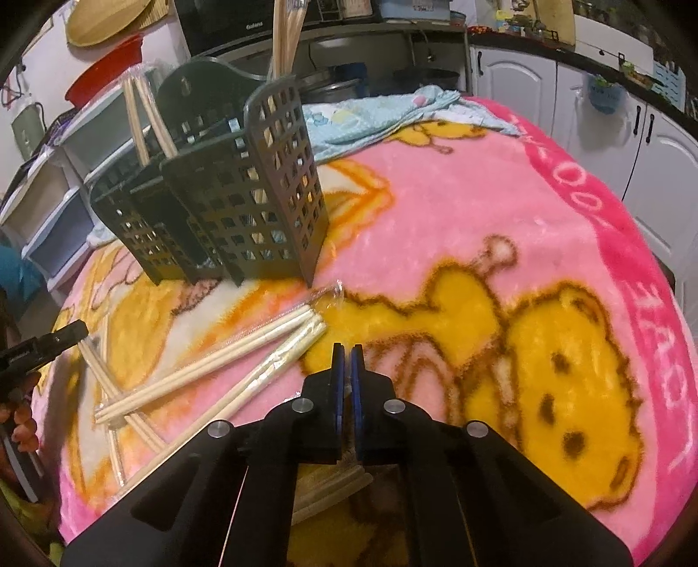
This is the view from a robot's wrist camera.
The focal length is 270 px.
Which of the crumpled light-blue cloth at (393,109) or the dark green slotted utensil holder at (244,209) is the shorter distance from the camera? The dark green slotted utensil holder.
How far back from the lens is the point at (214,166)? 11.2 centimetres.
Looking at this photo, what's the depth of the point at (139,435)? 12.1 centimetres.
